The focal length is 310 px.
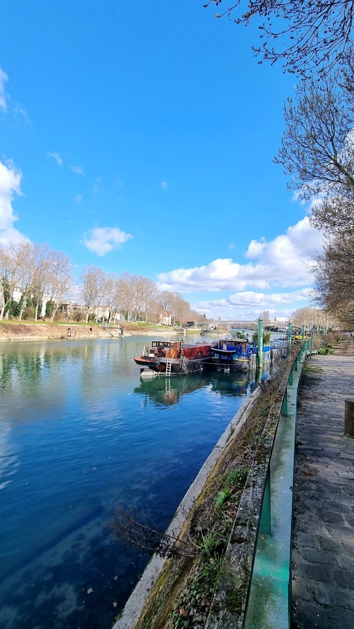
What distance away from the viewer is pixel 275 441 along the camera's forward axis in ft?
11.7

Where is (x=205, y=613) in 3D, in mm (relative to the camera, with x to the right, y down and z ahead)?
(191, 1986, 1937)

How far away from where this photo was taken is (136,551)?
536 cm

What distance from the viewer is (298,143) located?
8.50 m

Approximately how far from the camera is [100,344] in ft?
159

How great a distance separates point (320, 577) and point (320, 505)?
3.37 feet

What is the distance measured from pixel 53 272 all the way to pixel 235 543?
64.2 m

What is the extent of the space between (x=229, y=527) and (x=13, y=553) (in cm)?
464

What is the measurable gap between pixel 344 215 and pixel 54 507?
34.4 feet

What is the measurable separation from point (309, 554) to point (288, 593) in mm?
1543

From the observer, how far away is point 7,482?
25.8 ft

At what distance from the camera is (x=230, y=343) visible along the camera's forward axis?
3169 centimetres

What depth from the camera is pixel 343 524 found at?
282 centimetres

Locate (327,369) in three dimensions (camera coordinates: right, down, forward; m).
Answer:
(7.10, 2.63, 14.03)

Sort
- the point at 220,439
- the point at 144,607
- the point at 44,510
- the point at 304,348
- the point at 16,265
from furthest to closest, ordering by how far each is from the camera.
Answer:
the point at 16,265, the point at 304,348, the point at 220,439, the point at 44,510, the point at 144,607

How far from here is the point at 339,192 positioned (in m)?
8.84

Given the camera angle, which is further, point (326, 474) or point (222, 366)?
point (222, 366)

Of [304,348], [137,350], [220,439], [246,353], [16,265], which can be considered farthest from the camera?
[16,265]

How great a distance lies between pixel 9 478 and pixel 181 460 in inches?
182

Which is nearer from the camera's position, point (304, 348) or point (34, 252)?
point (304, 348)

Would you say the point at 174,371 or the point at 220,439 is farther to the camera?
the point at 174,371

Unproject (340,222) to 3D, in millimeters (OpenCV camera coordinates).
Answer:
(4727, -2625, 8790)

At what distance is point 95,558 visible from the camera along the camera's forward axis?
202 inches
